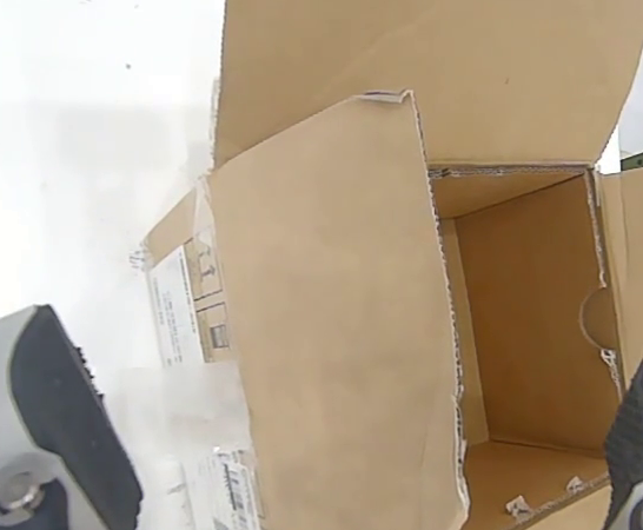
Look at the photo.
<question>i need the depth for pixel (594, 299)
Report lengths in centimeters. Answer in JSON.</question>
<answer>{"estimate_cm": 43.4}</answer>
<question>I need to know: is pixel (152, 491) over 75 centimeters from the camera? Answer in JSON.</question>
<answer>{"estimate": false}</answer>
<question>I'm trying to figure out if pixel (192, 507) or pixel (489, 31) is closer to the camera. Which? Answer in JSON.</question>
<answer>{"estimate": "pixel (489, 31)"}</answer>
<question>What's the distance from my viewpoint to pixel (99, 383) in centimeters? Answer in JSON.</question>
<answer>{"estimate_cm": 38.3}</answer>
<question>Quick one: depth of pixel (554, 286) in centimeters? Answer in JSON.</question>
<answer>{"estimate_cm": 46.5}</answer>
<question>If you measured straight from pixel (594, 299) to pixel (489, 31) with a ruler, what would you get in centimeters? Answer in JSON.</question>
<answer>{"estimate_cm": 23.6}</answer>
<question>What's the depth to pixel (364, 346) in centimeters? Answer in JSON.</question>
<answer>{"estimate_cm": 20.8}</answer>
